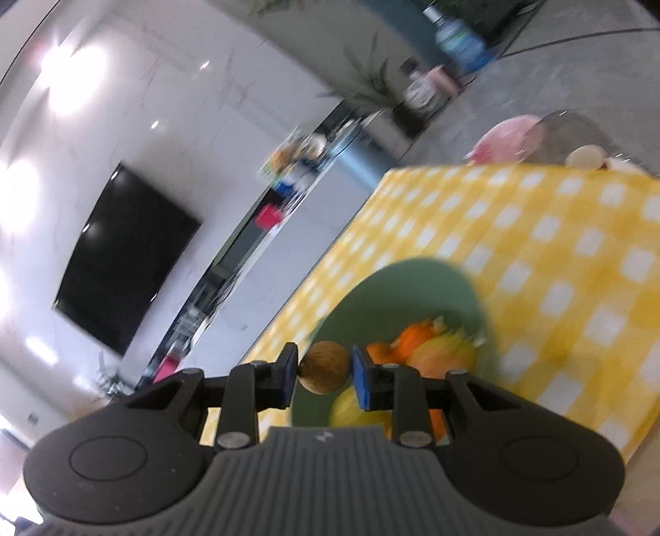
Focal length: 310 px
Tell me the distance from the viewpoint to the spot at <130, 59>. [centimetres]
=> Around 133.4 centimetres.
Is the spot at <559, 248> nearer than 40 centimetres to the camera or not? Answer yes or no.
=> yes
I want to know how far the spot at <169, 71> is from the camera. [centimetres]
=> 145.3 centimetres from the camera.
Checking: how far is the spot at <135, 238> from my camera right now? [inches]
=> Roughly 64.9 inches.
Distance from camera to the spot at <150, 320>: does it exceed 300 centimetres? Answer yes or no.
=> no
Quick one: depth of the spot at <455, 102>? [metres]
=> Somewhere near 1.627 metres.
